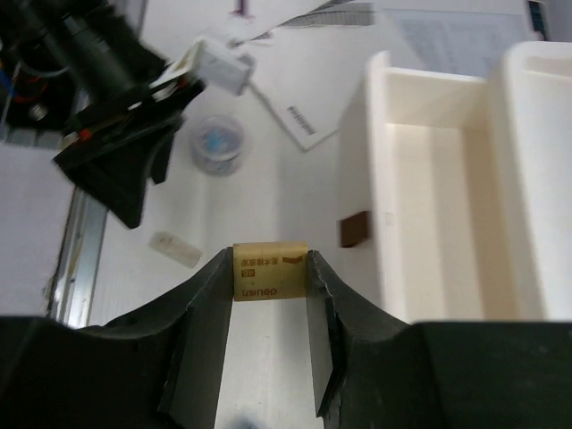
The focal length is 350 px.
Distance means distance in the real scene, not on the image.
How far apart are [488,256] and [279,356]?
0.248m

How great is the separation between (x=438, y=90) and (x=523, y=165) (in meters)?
0.089

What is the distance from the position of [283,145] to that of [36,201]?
30.9 cm

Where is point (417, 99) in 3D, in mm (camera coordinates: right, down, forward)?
(109, -100, 290)

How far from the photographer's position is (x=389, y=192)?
0.233 meters

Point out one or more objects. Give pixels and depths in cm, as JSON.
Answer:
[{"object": "small yellow eraser", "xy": [270, 275], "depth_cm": 14.6}]

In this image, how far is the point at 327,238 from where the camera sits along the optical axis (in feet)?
1.501

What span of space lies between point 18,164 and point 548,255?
20.75 inches

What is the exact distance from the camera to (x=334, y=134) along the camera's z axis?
503 millimetres

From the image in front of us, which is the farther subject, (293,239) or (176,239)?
(293,239)

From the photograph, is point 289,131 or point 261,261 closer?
point 261,261

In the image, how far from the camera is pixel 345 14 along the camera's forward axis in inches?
21.88

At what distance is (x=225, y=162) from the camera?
423 mm

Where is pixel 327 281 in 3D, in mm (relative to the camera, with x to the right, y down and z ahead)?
(12, 19, 106)

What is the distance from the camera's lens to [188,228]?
42.8 centimetres

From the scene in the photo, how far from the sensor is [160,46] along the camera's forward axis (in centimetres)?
49.2

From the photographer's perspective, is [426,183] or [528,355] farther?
[426,183]

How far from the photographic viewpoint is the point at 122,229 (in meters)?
0.412
